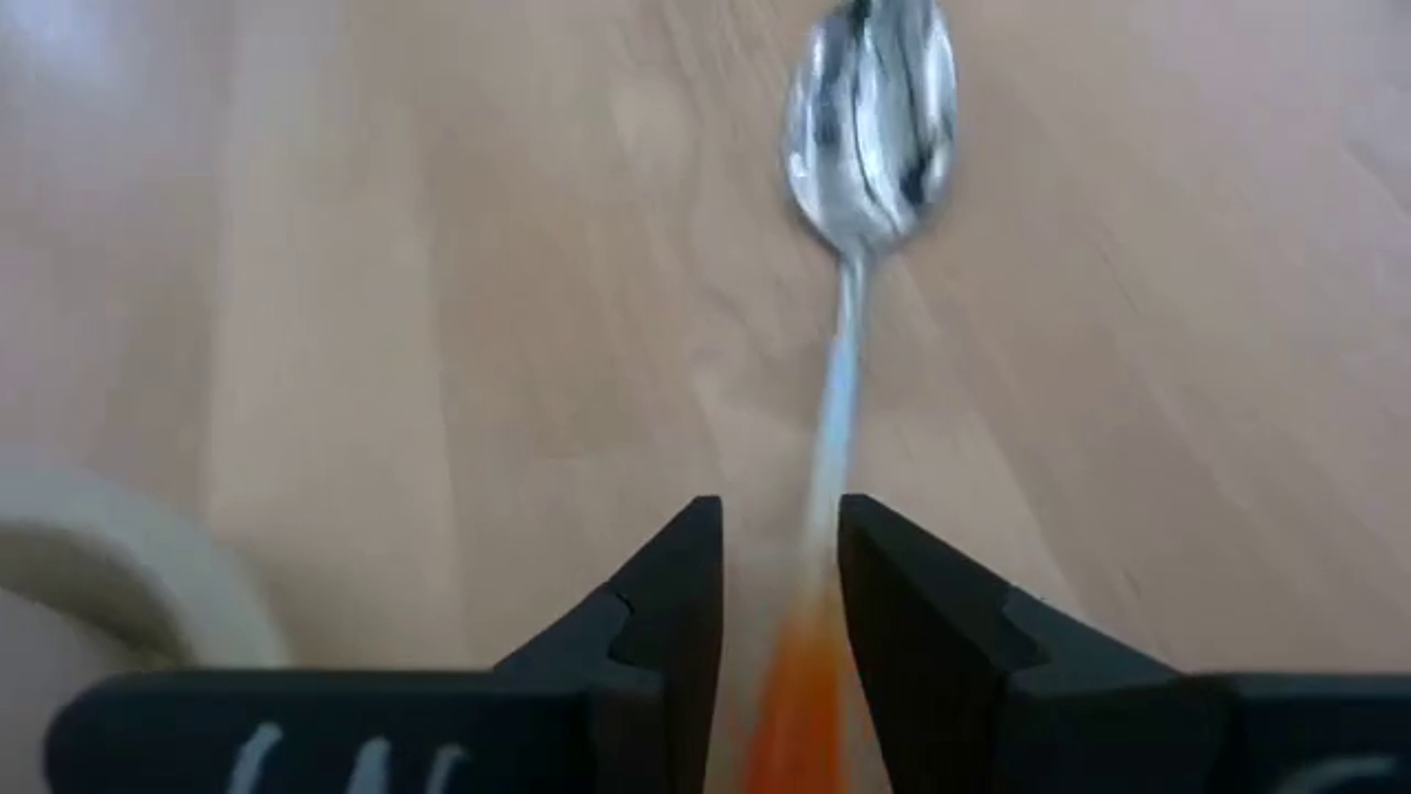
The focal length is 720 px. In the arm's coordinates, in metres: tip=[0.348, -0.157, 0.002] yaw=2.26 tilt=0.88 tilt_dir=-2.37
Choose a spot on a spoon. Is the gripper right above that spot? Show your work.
Spoon: pixel (867, 133)
Going straight down, the gripper lands at: (774, 536)
Offset right in the picture ~ 0.022 m
Offset up in the picture ~ 0.075 m
Picture right, in the arm's axes = (cos(yaw), sin(yaw)) = (cos(2.26), sin(2.26)) = (-0.636, 0.772)
Picture up, in the arm's axes = (-sin(yaw), cos(yaw)) = (-0.772, -0.636)
Move = offset right * picture right + offset up * picture up = 0.022 * (-0.636, 0.772) + 0.075 * (-0.772, -0.636) = (-0.072, -0.031) m
Goal = tip + move = (0.348, -0.157) + (-0.072, -0.031) = (0.276, -0.188) m
Distance to move = sqrt((-0.072)**2 + (-0.031)**2) = 0.078 m
Lined up (within 0.02 m)? 0.078 >= 0.02, so no
